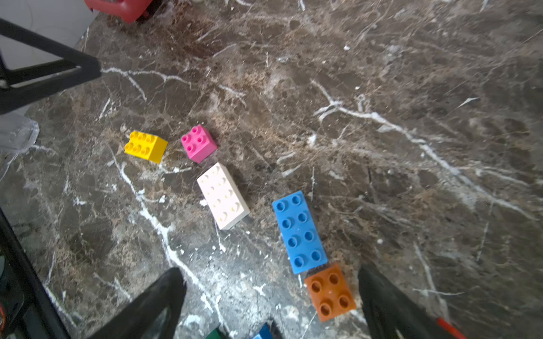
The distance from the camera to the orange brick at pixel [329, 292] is 157 millimetres.
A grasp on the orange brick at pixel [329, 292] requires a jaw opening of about 33 millimetres.
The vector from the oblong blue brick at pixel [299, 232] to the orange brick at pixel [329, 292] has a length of 51 millimetres.
